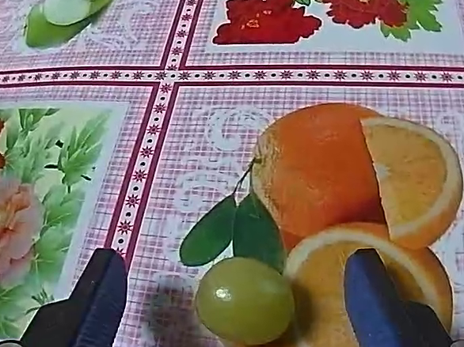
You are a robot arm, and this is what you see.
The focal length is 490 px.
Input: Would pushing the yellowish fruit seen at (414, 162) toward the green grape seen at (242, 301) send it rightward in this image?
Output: no
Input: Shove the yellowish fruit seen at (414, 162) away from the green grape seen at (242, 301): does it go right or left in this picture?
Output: right
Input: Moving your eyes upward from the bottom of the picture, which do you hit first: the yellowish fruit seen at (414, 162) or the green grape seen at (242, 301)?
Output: the green grape
